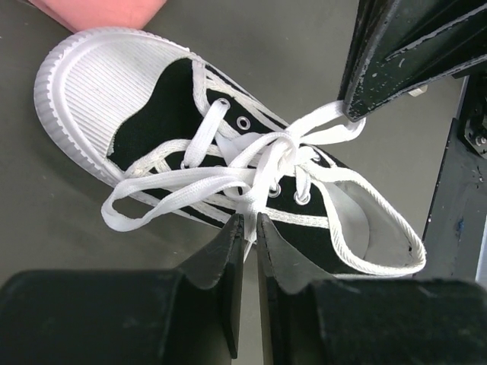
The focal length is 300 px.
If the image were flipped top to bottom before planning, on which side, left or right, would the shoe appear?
left
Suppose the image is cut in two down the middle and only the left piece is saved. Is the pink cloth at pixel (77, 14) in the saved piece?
yes
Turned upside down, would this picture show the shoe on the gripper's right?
yes
